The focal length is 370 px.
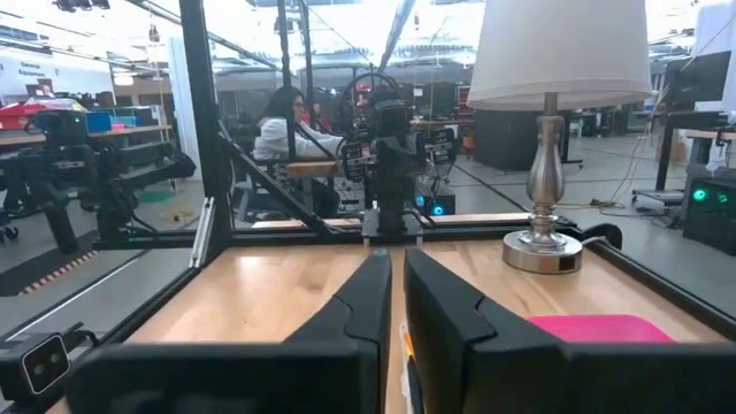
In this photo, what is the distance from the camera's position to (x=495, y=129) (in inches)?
212.90

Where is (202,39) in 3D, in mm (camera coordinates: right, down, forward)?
(-303, -305, 681)

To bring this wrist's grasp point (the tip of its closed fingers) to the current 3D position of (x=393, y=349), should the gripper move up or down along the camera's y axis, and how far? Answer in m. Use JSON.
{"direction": "down", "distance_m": 0.145}

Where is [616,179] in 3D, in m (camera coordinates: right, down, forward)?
(3.003, -0.312, 4.462)

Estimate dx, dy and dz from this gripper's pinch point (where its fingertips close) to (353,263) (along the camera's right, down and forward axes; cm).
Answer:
(-3.7, 8.7, 56.9)

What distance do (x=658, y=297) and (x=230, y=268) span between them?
676mm

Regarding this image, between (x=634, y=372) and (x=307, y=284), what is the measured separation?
589 mm

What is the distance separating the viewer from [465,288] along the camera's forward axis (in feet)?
0.261

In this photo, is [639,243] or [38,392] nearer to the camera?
[38,392]

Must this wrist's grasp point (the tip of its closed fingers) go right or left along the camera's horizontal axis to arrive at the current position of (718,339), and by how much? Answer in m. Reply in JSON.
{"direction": "right", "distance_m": 0.387}

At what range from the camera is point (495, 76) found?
1.791 ft

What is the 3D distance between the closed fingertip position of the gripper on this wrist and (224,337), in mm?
425

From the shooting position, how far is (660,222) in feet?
11.258

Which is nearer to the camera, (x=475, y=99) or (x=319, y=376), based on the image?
(x=319, y=376)

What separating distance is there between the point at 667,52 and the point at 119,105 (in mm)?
6566

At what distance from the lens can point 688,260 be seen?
2.613 metres

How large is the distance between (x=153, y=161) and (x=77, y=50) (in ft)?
15.919

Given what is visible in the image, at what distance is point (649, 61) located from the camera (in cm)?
51.3

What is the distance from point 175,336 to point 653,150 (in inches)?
225.31

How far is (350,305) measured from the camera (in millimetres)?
71

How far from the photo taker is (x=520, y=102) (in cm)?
61.2

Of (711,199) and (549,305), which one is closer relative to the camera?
(549,305)

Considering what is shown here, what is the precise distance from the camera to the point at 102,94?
4.590 metres

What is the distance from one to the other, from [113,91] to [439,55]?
4.114 m

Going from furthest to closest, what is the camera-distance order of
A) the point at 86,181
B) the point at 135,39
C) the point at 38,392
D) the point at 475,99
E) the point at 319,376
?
the point at 135,39 > the point at 86,181 > the point at 475,99 > the point at 38,392 > the point at 319,376

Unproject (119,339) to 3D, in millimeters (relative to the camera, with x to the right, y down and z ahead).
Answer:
(-309, 167, 459)

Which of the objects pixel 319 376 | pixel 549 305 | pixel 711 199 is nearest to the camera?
pixel 319 376
